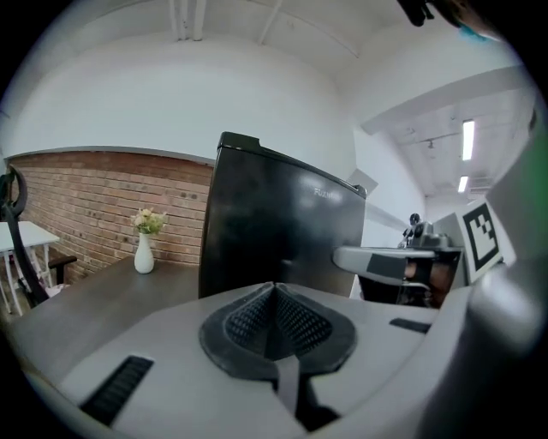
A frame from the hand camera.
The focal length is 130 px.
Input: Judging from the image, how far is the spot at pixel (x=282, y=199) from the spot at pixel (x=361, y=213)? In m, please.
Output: 0.274 m
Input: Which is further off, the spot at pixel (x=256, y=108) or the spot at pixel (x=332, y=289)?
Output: the spot at pixel (x=256, y=108)
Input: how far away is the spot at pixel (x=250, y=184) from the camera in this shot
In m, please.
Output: 0.199 m
